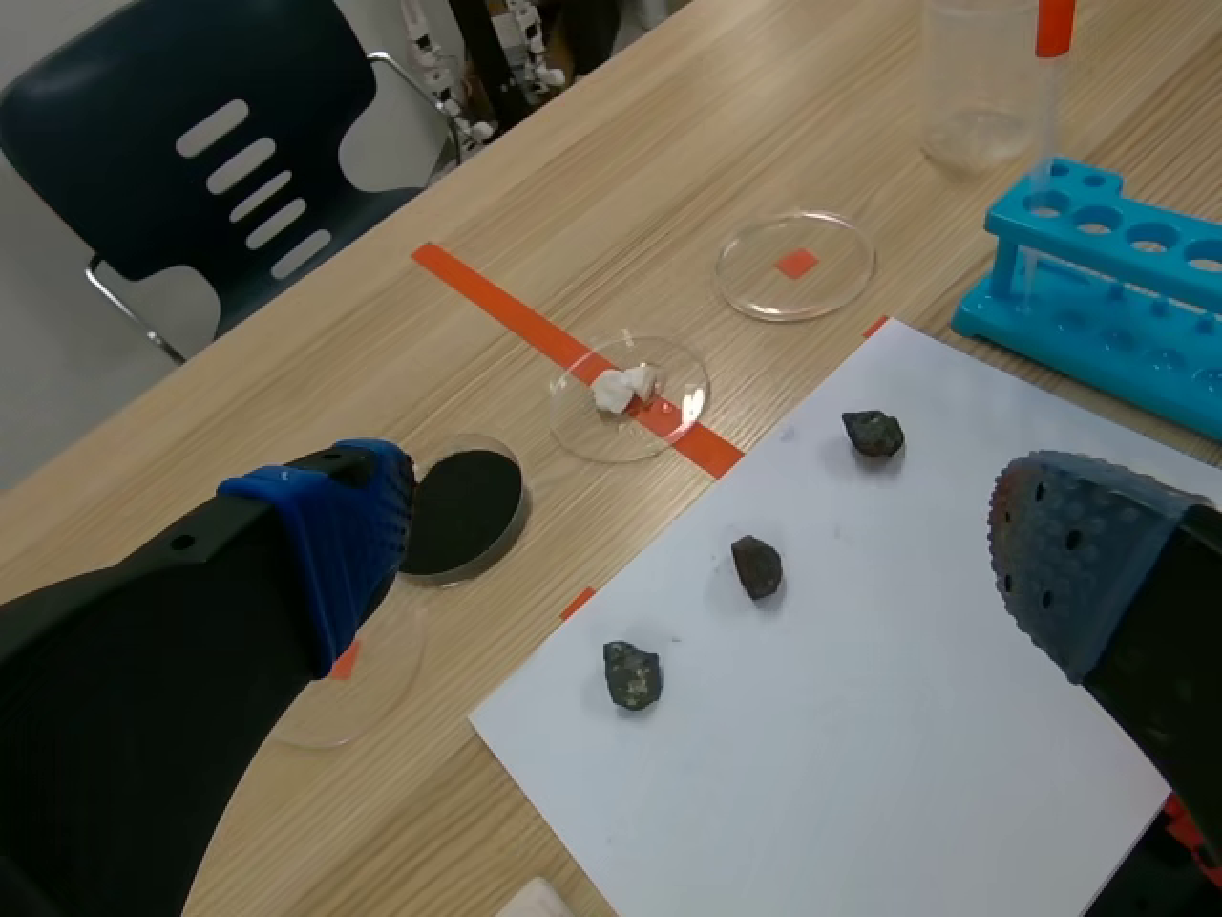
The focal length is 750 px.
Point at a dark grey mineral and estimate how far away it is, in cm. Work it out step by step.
Position in the image: (875, 434)
Endpoints: (848, 437), (901, 431)
Size in the image = √((901 − 848)² + (437 − 431)²) = 53 px
True size ≈ 2.5 cm
Distance from the camera = focal length × true size ÷ size in the image = 750 × 2.5 ÷ 53 = 35.4 cm
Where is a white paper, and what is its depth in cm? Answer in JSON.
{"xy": [860, 746], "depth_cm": 28.2}
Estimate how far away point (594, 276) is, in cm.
48.5
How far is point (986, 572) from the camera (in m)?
0.308
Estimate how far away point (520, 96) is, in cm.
132.2
